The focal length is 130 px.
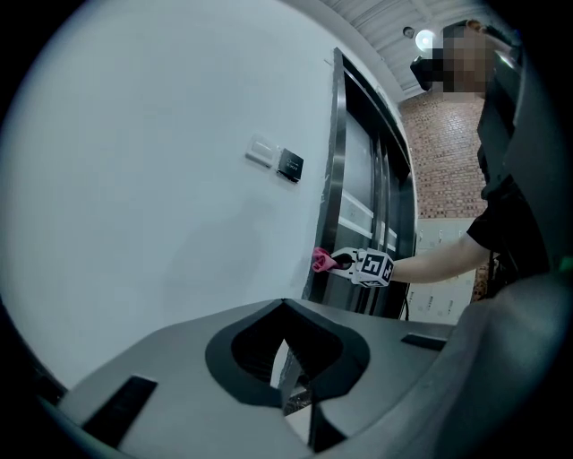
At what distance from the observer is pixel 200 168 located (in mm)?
292

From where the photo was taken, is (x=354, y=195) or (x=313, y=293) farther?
(x=354, y=195)

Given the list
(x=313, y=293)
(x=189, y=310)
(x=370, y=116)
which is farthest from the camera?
(x=370, y=116)

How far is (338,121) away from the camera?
21.54 inches

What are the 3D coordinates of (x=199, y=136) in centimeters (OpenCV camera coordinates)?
(-23.1, -23.4, 28.4)

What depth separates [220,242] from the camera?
31.6 centimetres

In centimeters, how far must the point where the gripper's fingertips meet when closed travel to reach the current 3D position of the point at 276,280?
30.6

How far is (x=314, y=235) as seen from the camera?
1.556 ft

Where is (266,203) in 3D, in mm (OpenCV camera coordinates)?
(-58, -60, 384)

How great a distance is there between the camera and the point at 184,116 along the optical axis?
0.257 metres

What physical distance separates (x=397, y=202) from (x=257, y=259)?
2.083 metres

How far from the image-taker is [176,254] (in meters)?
0.260

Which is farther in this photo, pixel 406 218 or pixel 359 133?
pixel 406 218

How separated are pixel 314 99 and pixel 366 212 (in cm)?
91.7

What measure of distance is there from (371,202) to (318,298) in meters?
1.055

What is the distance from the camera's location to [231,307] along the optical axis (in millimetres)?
318

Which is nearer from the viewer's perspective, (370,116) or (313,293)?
(313,293)

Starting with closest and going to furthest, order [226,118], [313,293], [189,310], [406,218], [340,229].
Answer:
[189,310]
[226,118]
[313,293]
[340,229]
[406,218]

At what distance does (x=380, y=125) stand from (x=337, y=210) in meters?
1.505

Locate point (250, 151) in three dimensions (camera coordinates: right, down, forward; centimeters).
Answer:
(-10.3, -21.1, 35.2)

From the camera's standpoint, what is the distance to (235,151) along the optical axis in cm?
33.9

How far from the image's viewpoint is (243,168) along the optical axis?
0.350m

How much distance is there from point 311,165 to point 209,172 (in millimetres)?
348

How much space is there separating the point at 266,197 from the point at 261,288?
263 millimetres

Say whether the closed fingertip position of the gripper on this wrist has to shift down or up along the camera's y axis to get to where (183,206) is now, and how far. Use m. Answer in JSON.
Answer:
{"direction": "up", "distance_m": 0.096}

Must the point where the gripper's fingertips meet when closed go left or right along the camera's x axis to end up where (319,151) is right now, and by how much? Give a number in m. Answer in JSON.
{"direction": "right", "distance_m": 0.126}

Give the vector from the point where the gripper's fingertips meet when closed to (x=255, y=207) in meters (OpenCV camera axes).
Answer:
(-0.093, -0.101, 0.257)
